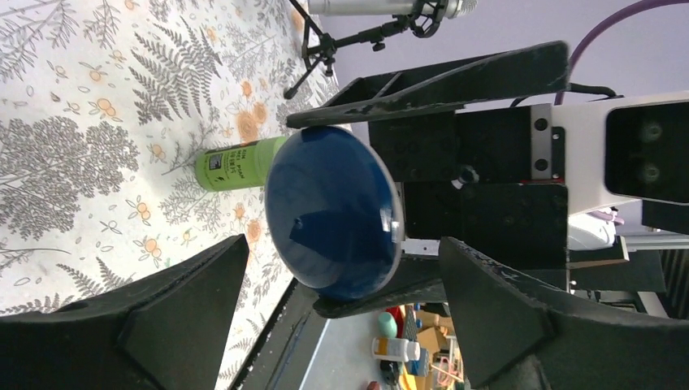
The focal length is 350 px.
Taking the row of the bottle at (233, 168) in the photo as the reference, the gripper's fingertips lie below it.
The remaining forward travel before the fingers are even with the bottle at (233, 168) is 17.8 centimeters.
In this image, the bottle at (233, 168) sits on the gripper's left.
